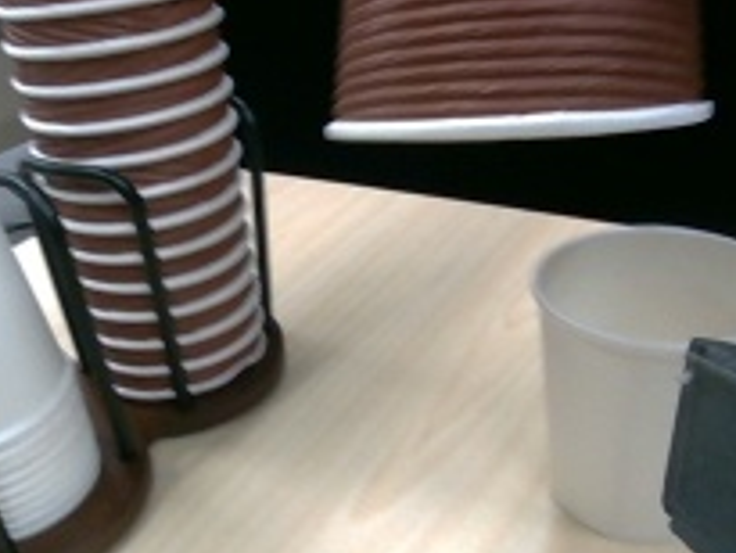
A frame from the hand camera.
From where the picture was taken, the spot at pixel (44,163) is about 29.2 centimeters away.
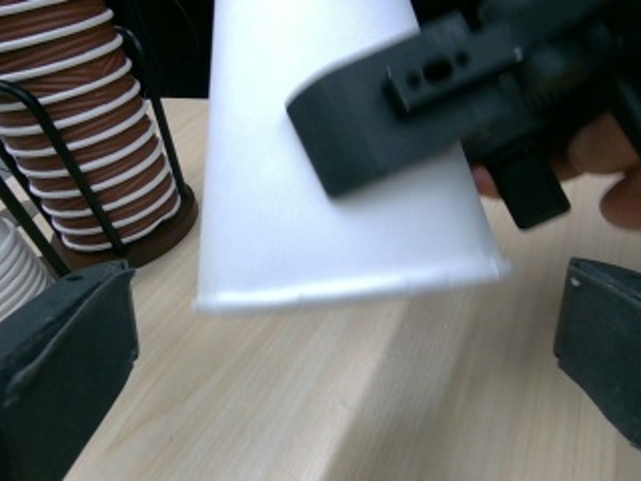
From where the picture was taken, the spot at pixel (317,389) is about 19.8 centimeters away.
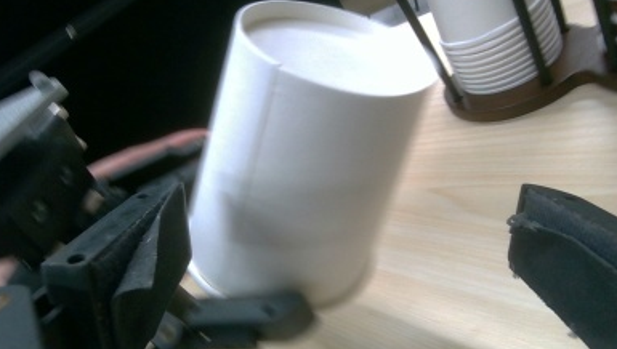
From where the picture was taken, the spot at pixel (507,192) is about 20.6 centimeters away.
